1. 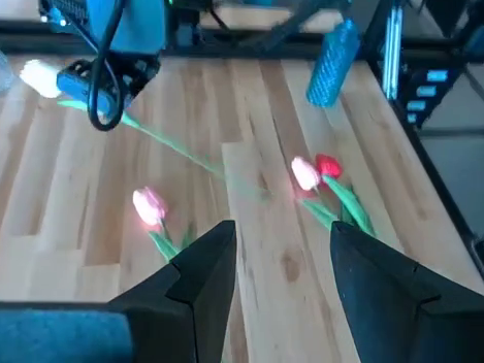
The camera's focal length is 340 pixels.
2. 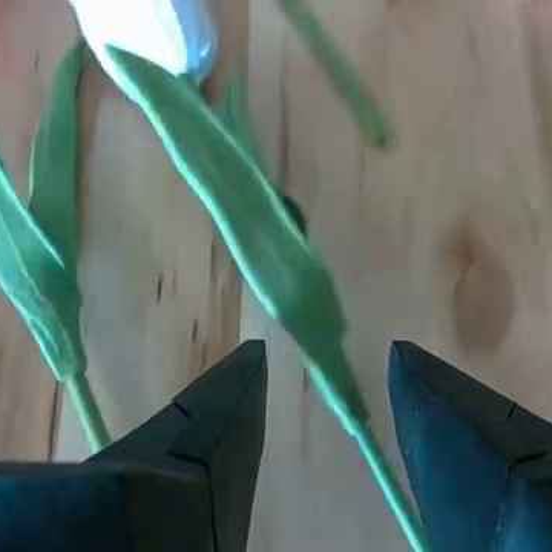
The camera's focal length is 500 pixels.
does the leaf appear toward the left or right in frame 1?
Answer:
right
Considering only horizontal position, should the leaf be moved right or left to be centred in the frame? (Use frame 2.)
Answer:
right
